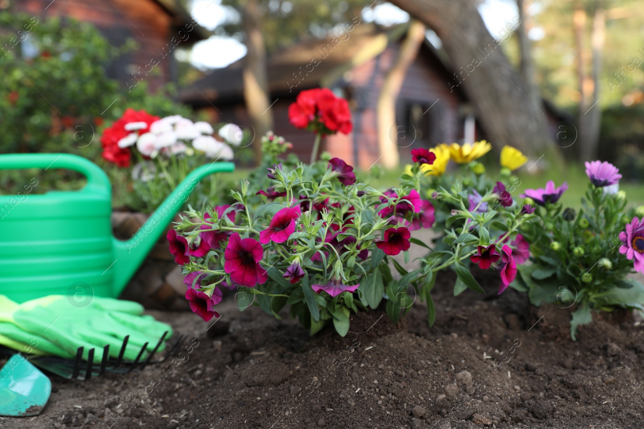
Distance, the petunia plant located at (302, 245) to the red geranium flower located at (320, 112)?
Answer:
253 mm
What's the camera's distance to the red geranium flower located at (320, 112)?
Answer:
1003 mm
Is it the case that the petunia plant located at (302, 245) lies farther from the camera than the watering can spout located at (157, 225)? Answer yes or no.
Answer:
no
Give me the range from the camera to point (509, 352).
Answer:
899 mm
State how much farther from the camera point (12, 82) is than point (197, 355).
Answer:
555 mm
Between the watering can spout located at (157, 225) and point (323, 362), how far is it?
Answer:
312 mm
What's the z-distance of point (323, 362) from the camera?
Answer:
868 mm
